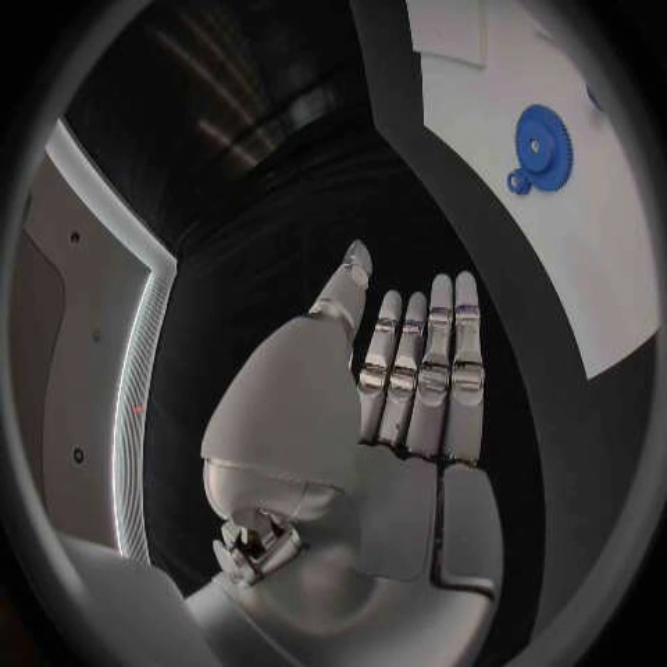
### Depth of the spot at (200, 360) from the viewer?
About 95.0 centimetres

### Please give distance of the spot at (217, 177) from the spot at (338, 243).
About 110.5 centimetres

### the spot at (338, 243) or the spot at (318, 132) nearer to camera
The spot at (338, 243)

